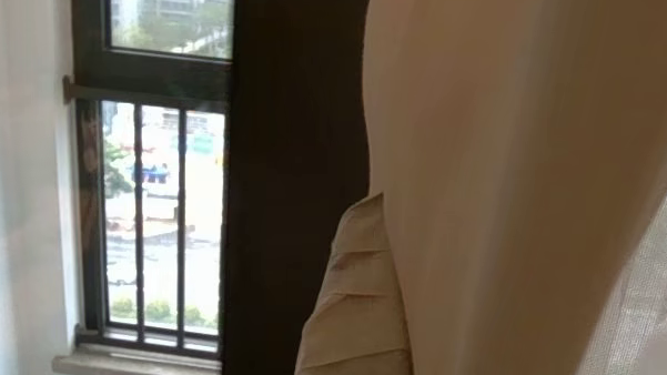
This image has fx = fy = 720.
- Depth reading at the spot at pixel (210,13)? Round it.
- 6 feet
- Distance of the spot at pixel (81,373) from camera < 3.9 feet? Return a boolean.
- false
- Does the spot at pixel (16,303) lie beyond 20 feet of the camera? Return a boolean.
- false
- Range to the spot at pixel (177,265)? Round it.
- 7 feet
